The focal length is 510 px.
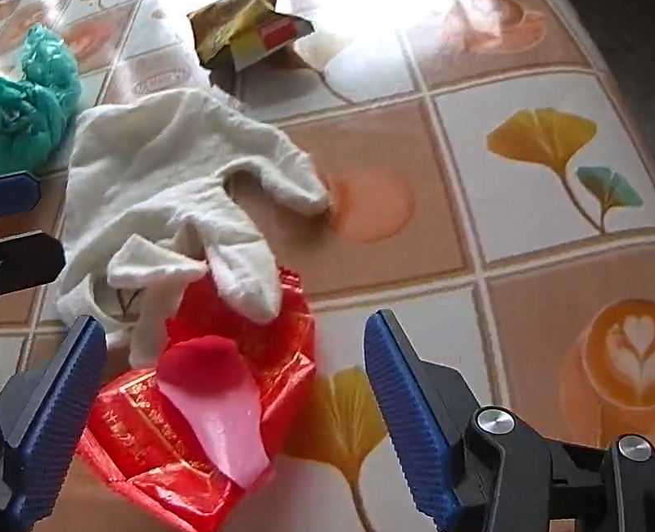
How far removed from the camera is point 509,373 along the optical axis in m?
0.168

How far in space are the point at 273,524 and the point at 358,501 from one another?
0.099ft

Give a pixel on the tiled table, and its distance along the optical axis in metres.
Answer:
(553, 187), 0.199 metres

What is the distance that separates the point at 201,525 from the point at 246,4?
0.268m

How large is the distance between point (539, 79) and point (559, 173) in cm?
6.1

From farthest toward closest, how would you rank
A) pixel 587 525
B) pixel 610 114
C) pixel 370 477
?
1. pixel 610 114
2. pixel 370 477
3. pixel 587 525

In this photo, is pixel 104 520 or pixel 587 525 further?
pixel 104 520

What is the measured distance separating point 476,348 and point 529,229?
2.15 inches

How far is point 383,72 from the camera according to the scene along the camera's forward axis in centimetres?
25.3

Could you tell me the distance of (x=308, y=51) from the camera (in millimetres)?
277

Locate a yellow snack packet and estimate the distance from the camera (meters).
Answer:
(242, 31), 0.258 meters

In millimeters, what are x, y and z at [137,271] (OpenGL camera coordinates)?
(-71, -3, -179)

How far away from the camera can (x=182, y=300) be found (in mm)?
180

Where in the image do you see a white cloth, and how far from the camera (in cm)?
[177, 170], 24.0 cm

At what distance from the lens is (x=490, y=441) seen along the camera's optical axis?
7.9cm

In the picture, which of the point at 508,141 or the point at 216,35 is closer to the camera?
the point at 508,141

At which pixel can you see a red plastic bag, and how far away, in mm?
(142, 435), 145 mm

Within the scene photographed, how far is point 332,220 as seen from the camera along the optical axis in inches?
8.50

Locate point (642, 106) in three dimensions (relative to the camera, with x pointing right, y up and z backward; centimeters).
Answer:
(59.7, 26.2, -76.0)

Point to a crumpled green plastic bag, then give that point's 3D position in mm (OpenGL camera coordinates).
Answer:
(21, 105), at (-176, 91, -240)

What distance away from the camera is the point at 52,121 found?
0.849ft

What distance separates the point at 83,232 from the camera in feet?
0.743
